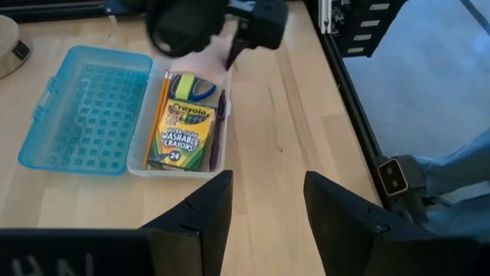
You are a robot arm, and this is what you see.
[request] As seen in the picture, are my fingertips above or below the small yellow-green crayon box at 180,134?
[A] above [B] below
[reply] B
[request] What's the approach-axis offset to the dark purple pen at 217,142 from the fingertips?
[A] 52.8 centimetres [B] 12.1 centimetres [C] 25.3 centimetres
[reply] C
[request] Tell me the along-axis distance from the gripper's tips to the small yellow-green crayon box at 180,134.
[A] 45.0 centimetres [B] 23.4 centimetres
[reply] B
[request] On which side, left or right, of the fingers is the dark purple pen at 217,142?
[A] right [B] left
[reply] B
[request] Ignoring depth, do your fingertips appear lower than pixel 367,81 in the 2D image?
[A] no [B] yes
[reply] B
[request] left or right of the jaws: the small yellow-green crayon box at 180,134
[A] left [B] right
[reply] A
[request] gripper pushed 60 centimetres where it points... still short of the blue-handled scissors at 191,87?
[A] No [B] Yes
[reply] A
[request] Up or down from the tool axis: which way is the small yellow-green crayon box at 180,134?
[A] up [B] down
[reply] B
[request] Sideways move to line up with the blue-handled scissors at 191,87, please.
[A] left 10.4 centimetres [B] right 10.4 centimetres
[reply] A
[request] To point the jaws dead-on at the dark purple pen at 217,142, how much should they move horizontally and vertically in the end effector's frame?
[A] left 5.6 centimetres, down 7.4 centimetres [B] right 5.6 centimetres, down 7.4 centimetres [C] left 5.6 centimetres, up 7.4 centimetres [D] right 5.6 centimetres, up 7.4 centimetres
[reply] A
